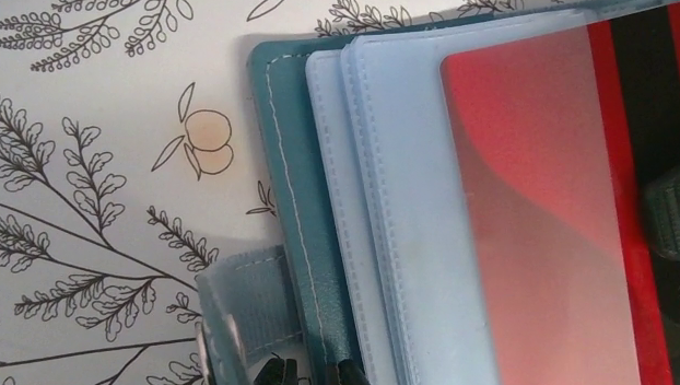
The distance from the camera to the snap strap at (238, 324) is 94 mm.
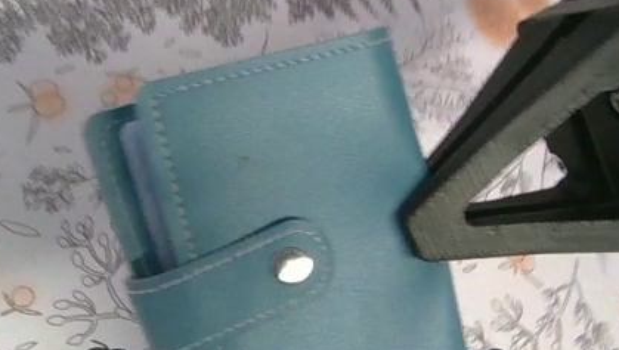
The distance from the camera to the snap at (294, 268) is 156 mm.
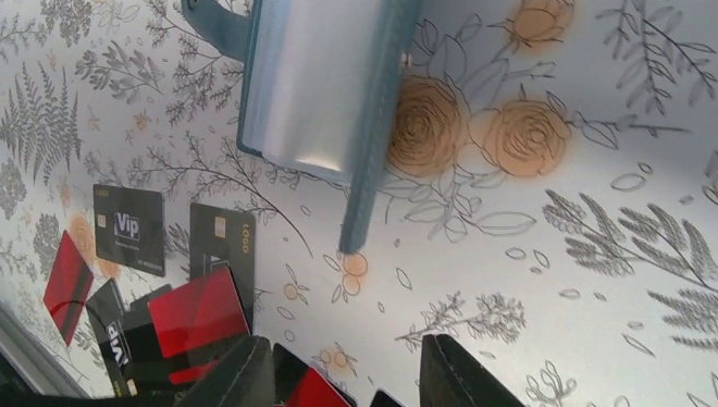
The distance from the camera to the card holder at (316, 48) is 188 mm.
